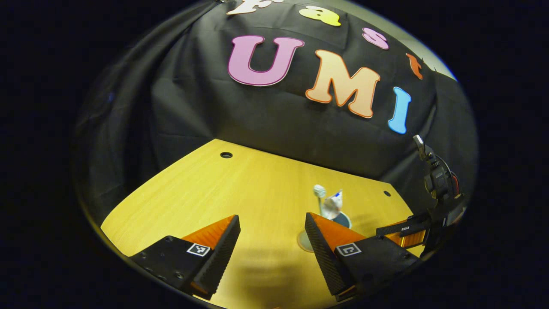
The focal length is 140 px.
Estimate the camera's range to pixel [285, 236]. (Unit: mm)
Somewhere near 254 mm.

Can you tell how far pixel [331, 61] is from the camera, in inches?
It's about 16.4 in away.

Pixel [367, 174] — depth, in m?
Around 0.691 m.

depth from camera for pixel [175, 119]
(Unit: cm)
Estimated at 54.9 cm.

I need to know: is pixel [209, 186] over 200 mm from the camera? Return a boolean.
True

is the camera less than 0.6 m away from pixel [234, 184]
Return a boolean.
True

